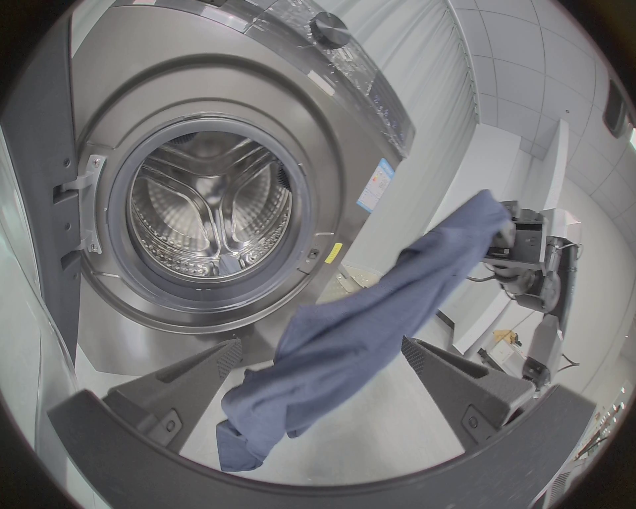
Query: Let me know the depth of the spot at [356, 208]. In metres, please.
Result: Estimated at 0.347 metres.
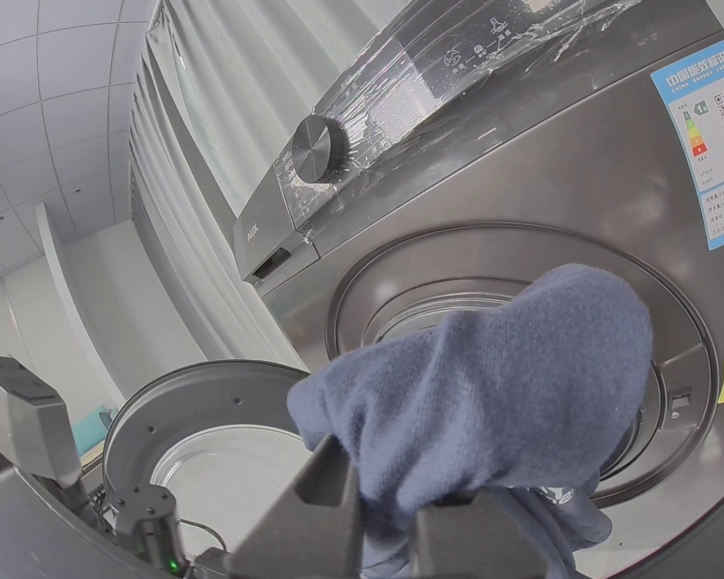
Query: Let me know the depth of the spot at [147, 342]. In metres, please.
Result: Estimated at 2.832 metres.
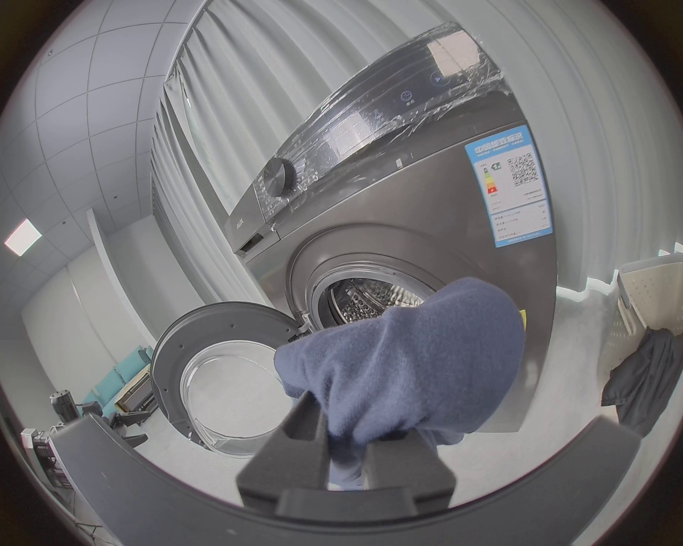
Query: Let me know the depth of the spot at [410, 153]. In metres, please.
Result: Estimated at 0.156 metres.
